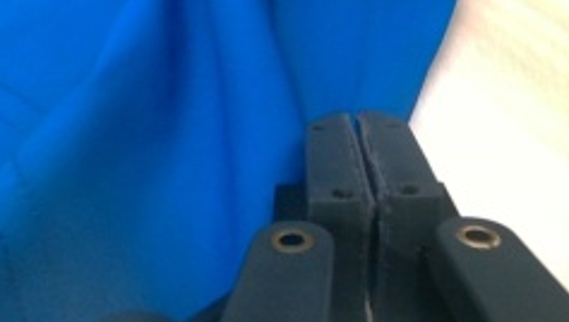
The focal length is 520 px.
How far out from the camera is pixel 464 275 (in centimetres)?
6.3

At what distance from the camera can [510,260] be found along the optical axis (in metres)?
0.065

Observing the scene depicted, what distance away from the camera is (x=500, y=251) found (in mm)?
67

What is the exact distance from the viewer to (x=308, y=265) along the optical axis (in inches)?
2.62

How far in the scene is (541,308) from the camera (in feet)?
0.185

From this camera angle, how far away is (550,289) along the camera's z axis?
60mm

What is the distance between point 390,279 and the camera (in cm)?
8.1

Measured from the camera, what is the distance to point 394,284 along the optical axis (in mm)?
81
